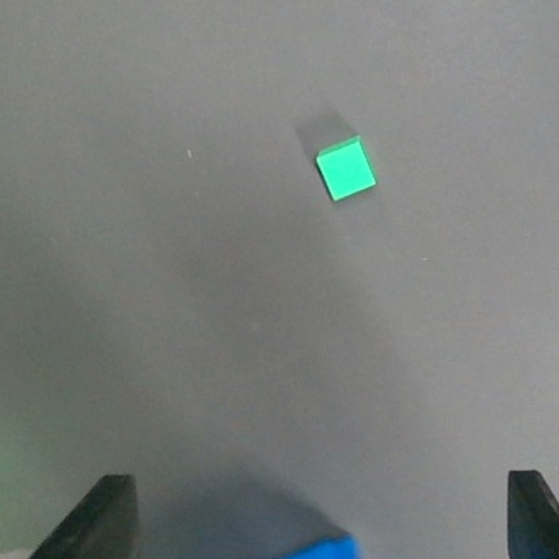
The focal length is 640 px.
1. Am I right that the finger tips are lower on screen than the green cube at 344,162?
Yes.
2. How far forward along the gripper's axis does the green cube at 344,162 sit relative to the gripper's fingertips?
Looking down the gripper's axis, the fingertips are behind the green cube at 344,162 by 0.35 meters.
